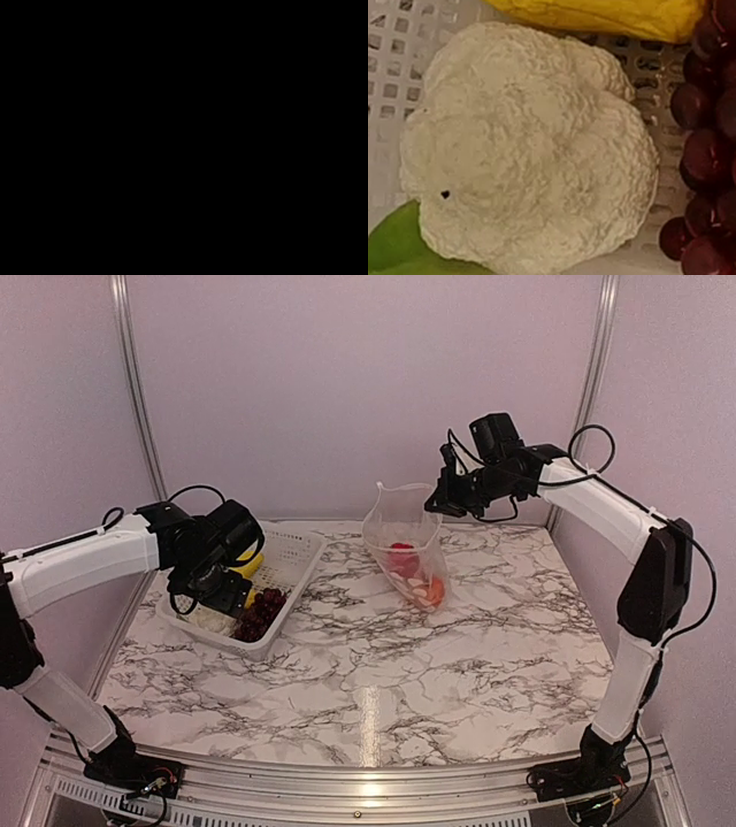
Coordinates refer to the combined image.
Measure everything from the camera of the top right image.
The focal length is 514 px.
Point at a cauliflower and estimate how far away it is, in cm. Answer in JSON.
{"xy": [527, 146], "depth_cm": 18.0}
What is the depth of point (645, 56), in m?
0.240
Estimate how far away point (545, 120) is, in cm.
18.3
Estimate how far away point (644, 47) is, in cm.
24.2
